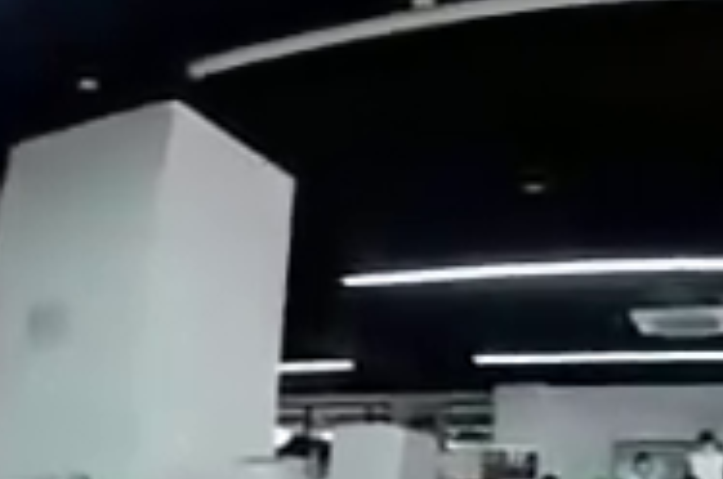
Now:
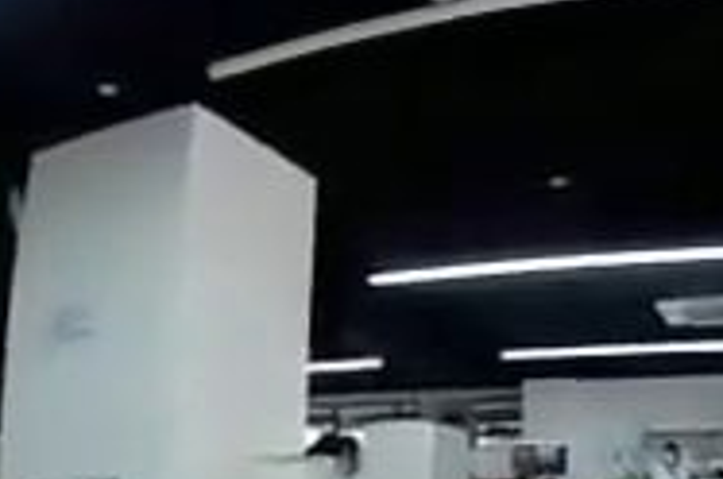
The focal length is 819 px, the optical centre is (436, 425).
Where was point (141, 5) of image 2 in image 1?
[126, 1]
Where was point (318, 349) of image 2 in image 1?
[291, 350]
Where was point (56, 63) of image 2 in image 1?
[38, 57]
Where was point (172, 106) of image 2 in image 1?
[151, 102]
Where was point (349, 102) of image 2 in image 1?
[330, 104]
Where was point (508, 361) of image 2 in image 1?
[481, 365]
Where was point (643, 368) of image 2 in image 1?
[616, 376]
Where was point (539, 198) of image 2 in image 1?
[516, 205]
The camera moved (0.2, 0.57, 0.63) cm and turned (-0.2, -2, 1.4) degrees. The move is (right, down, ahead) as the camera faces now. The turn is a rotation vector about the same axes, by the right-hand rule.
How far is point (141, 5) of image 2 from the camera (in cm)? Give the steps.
Match in image 1: (126, 1)
Lens distortion: too large to triangulate
Estimated depth ≈ 268.0 cm
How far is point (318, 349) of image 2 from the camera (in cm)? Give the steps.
Match in image 1: (291, 350)
Lens distortion: small
With the camera's turn undone = (291, 350) rotated by (0.2, 2, -1.4) degrees = (318, 351)
Shift in y = 351 - 349 = 2 px, too small to triangulate
Estimated depth ≈ 556.3 cm
